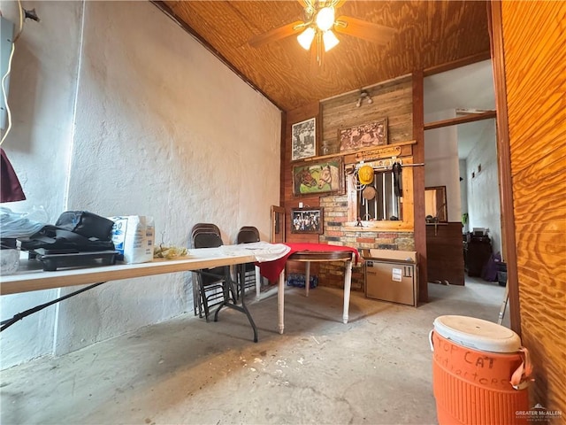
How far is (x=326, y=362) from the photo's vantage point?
5.29 ft

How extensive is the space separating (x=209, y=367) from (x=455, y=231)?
4.97 meters

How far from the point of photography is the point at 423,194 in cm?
326

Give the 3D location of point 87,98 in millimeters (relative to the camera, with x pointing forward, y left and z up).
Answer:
(1840, 1657, 961)

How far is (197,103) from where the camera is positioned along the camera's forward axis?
2.83 m

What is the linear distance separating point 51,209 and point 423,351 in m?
3.14

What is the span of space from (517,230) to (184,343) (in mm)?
2438

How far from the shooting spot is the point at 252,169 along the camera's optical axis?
12.4ft

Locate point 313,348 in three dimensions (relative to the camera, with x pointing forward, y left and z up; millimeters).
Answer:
(1804, -253, -1126)

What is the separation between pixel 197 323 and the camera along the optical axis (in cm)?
227

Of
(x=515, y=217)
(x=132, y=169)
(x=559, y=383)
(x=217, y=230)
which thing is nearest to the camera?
(x=559, y=383)

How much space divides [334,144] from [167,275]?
11.5 feet

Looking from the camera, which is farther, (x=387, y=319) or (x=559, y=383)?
(x=387, y=319)

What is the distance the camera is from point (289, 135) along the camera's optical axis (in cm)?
462

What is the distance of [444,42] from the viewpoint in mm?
2932

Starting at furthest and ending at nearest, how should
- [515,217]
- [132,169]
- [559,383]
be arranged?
1. [132,169]
2. [515,217]
3. [559,383]

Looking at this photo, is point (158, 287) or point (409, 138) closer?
point (158, 287)

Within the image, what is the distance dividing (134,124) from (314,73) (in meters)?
2.76

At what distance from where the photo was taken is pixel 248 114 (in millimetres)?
3723

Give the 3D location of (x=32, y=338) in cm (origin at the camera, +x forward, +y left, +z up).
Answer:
(154, 178, -89)

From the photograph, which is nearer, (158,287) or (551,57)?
(551,57)

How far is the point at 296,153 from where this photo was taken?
447 centimetres

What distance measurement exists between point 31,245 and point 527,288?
231cm
